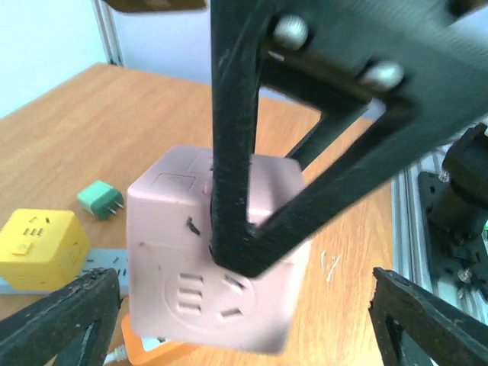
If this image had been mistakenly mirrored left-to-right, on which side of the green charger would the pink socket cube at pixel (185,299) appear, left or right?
Left
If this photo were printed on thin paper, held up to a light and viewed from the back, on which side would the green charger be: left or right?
Right
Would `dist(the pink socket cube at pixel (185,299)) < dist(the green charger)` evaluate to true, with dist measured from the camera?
Yes
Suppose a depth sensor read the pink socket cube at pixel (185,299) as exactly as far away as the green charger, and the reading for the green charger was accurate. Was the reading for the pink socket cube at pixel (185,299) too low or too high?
Too high
